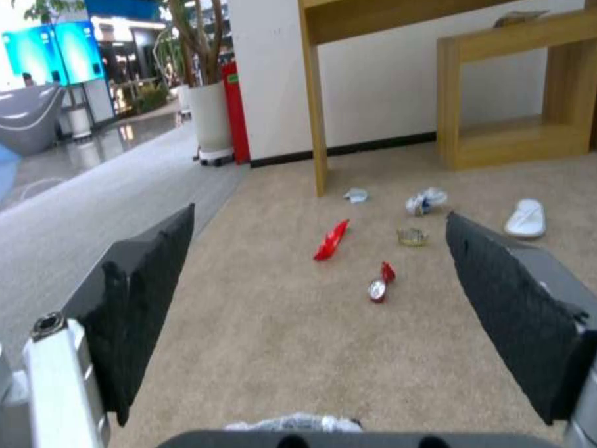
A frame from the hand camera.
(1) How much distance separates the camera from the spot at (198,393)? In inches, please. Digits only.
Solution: 30
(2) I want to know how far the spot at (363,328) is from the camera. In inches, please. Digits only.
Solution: 33
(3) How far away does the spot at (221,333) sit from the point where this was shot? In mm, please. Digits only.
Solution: 926
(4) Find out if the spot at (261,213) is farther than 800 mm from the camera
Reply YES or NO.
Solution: YES.
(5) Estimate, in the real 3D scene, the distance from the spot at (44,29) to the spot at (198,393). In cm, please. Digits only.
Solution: 734
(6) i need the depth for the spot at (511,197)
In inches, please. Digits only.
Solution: 50
